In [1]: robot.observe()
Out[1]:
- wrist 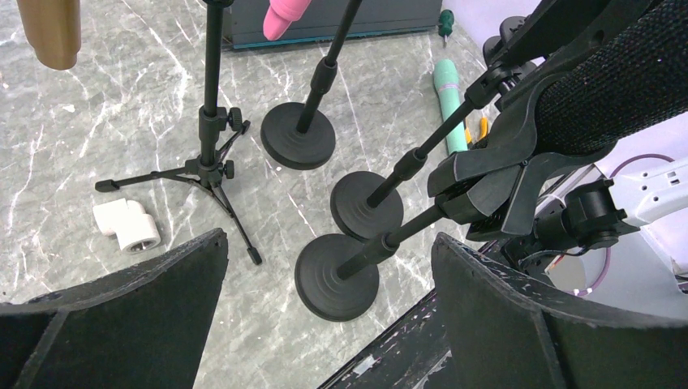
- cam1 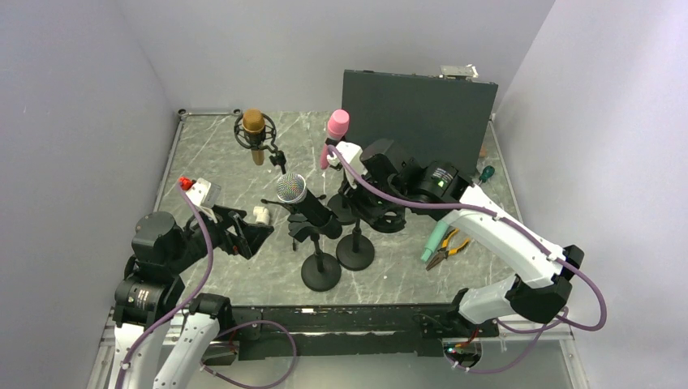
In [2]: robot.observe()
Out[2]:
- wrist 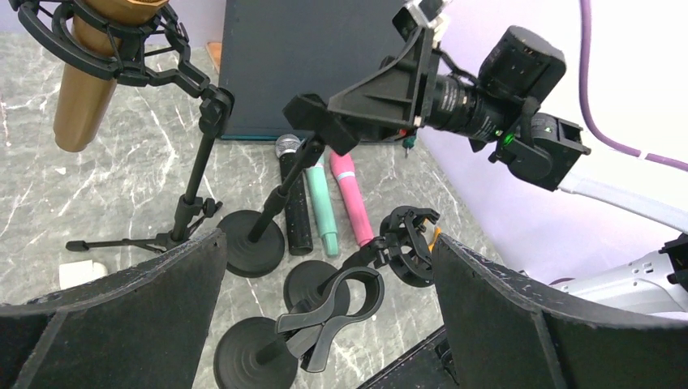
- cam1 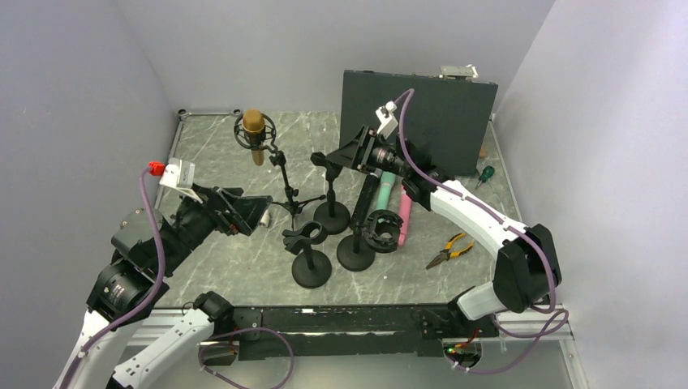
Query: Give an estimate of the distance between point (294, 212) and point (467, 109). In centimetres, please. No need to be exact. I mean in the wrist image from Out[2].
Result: approximately 32 centimeters
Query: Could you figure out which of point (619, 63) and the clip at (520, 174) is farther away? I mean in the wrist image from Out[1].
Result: the clip at (520, 174)
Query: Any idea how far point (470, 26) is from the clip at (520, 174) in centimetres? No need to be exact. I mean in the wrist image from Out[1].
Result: approximately 80 centimeters
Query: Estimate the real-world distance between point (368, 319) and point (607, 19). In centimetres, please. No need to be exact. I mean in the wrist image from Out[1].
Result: approximately 37 centimeters
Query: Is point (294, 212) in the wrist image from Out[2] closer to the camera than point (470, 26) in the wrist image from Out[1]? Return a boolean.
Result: true
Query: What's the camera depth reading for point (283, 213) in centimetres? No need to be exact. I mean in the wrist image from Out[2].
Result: approximately 60 centimeters
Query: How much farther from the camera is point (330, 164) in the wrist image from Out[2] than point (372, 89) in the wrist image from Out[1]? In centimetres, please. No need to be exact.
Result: 11 centimeters
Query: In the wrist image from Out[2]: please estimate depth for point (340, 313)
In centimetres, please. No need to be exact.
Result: approximately 30 centimeters
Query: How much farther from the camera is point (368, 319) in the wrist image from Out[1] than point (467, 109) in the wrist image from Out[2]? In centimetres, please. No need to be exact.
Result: 7 centimeters
